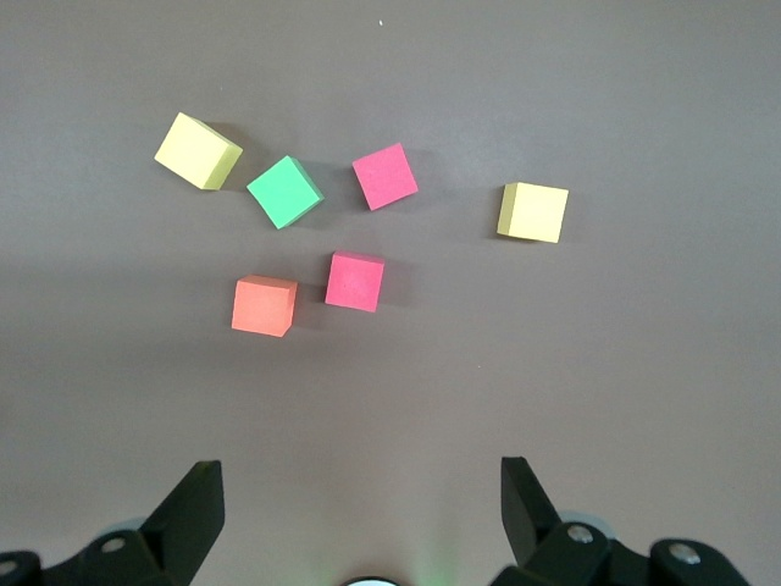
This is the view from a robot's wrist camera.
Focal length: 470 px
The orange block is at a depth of fifty-seven centimetres.
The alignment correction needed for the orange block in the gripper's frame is fourteen centimetres to the left and zero centimetres up.
